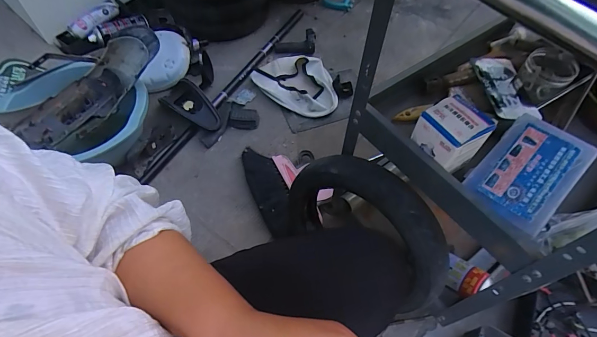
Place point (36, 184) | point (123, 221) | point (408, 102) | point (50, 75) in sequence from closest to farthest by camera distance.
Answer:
1. point (36, 184)
2. point (123, 221)
3. point (408, 102)
4. point (50, 75)

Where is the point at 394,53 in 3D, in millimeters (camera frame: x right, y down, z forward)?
(389, -465, 1405)

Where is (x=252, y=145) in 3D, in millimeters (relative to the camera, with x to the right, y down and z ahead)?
(-138, -70, 1034)

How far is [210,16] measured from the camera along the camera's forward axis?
3.807ft

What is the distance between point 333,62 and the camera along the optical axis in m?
1.255

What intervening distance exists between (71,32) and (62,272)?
116.5cm

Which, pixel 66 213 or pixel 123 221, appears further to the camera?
pixel 123 221

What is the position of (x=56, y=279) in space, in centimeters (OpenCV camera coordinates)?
(-14.3, 6.6, 19.9)

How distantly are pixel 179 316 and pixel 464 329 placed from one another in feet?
2.434

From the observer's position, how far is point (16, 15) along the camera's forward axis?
111.4cm

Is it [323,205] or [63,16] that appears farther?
[63,16]

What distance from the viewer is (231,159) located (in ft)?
3.225

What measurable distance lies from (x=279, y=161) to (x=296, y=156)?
66 mm

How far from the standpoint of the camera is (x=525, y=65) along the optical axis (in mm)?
656

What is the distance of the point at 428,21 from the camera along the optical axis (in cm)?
143.5

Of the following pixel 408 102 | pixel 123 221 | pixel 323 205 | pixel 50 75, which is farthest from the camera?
pixel 50 75

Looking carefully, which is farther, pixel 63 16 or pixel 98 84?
pixel 63 16

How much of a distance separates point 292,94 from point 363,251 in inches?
24.71

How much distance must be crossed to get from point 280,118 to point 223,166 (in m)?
0.257

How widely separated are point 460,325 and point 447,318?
13.2cm

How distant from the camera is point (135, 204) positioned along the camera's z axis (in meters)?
0.284

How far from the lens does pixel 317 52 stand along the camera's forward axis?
49.77 inches

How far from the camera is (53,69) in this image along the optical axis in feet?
3.253
